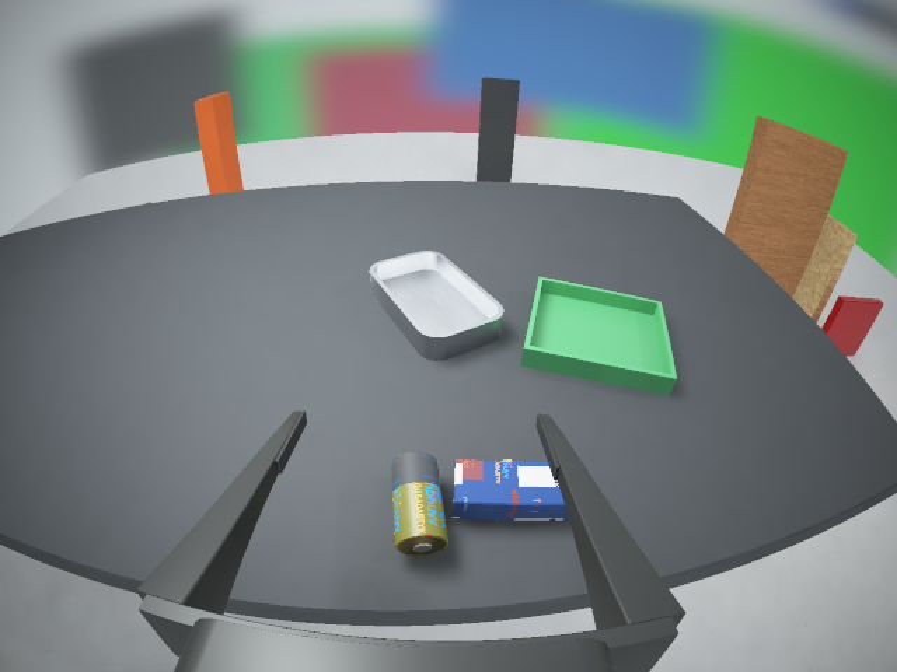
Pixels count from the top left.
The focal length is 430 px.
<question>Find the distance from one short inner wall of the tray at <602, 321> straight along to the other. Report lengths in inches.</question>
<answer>4.3</answer>
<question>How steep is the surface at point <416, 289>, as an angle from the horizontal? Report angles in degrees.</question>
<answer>0</answer>
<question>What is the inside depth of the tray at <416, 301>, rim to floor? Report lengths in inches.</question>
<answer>0.7</answer>
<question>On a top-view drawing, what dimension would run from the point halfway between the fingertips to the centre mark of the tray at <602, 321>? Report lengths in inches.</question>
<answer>8.1</answer>
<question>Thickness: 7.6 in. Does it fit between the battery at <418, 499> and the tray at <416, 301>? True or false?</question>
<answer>false</answer>
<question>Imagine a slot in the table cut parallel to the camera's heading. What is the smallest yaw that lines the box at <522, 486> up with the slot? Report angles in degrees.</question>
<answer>89</answer>
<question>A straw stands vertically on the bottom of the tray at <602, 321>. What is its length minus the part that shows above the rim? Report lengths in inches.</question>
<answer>0.5</answer>
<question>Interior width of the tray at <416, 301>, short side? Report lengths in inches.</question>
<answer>2.6</answer>
